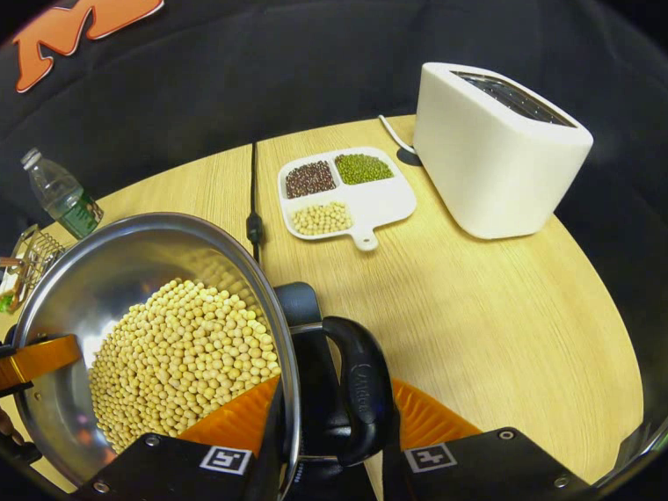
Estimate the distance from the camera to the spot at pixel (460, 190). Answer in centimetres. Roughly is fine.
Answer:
26
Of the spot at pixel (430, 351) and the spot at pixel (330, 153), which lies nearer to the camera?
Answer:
spot at pixel (430, 351)
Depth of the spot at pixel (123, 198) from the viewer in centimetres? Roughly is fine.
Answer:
42
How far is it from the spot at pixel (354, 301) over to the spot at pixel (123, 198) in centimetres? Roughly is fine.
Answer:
49
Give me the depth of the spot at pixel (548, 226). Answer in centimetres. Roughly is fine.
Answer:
28
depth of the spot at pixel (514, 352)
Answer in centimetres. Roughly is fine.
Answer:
20
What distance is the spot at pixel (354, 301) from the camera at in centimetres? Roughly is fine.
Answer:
25
